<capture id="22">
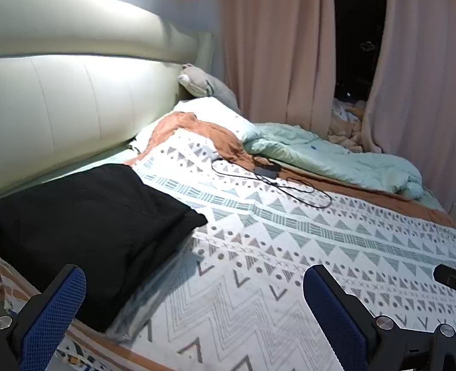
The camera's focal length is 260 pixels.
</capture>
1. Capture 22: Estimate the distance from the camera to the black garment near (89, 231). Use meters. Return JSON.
{"estimate_m": 0.369}
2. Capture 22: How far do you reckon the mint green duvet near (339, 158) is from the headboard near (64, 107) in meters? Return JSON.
{"estimate_m": 1.413}
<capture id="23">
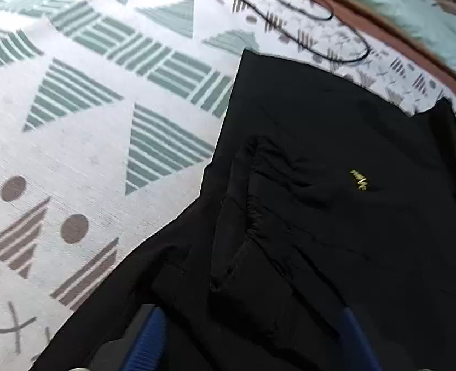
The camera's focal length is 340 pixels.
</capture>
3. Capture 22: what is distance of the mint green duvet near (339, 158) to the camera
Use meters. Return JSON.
{"estimate_m": 1.456}
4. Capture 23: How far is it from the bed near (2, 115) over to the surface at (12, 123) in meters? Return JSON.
{"estimate_m": 0.012}
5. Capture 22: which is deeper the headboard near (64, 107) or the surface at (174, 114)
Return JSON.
{"estimate": "surface at (174, 114)"}
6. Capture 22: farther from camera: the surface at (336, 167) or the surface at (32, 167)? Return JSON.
{"estimate": "surface at (336, 167)"}
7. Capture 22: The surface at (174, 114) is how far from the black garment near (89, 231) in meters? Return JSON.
{"estimate_m": 0.984}
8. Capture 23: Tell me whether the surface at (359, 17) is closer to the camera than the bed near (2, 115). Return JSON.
{"estimate": false}
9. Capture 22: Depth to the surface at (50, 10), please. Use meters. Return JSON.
{"estimate_m": 0.539}
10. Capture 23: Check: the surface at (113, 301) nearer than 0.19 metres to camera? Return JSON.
{"estimate": true}
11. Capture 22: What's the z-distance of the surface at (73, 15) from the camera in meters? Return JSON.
{"estimate_m": 0.637}
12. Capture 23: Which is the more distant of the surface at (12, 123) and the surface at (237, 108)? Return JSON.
{"estimate": "surface at (237, 108)"}
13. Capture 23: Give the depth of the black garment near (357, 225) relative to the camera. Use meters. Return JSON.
{"estimate_m": 0.207}
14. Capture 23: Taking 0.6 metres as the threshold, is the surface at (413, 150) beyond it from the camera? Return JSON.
{"estimate": false}
